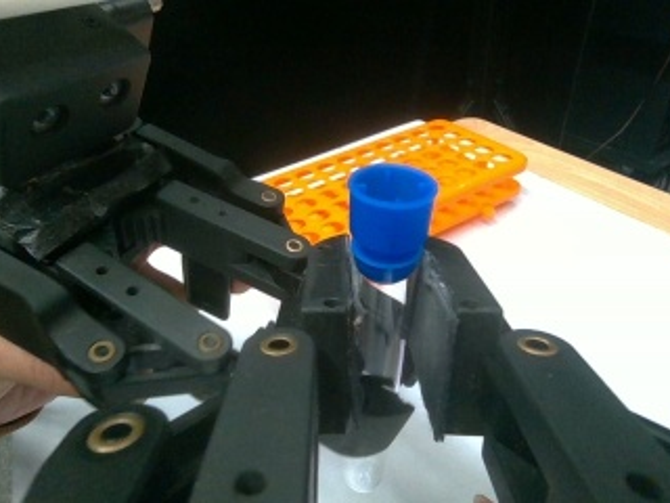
Q1. Relative to the camera, is the table near (648,283) nearer than the blue cap near (392,221)?
A1. No

Q2. how far between the blue cap near (392,221) and the table near (648,283)
Answer in mm. Roughly is fine. Digits only.
A2. 354

Q3. If I'm looking through this camera, how far away is the test tube near (380,323), in mm? Roughly is fine. Digits only.
A3. 83

Q4. Depth reading at the orange rack near (459,164), in mm? Roughly is fine. Digits only.
A4. 409

Q5. For pixel (130,112) and pixel (283,357), whose distance to the camera is larger?
A5. pixel (130,112)

Q6. how far away is pixel (342,47) from the camera in this shot
Answer in mm. Roughly is fine. Digits only.
A6. 1221

